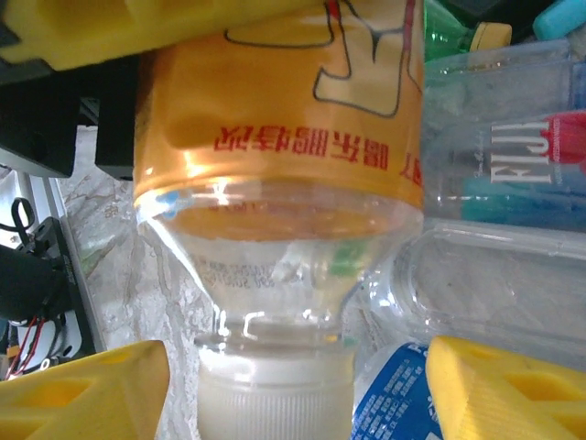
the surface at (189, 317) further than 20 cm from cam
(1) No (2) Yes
(2)
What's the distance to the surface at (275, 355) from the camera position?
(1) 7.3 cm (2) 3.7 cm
(1)
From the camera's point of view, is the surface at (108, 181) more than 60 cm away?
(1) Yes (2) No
(2)
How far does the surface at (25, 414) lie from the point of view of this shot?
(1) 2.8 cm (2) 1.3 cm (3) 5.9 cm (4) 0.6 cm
(3)
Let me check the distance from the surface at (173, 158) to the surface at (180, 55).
1.7 cm.
